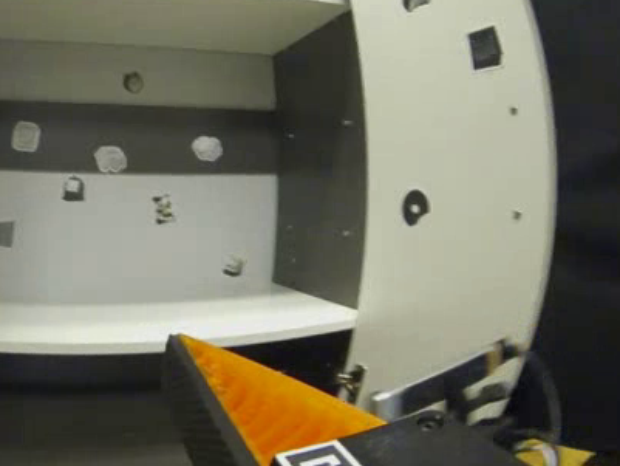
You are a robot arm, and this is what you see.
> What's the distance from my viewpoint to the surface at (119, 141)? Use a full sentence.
Measured from the camera, the surface at (119, 141) is 67.0 cm away.
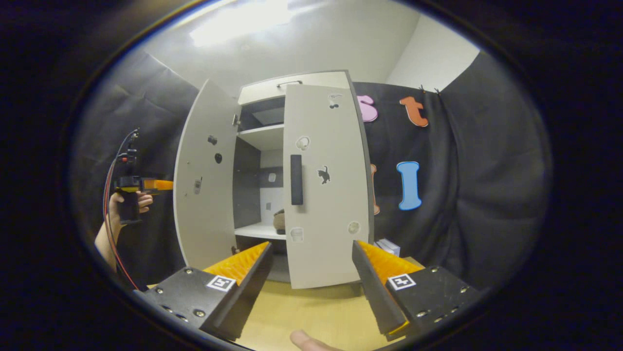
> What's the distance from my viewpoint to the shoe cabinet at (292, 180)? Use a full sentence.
Measured from the camera, the shoe cabinet at (292, 180) is 39.6 cm away.
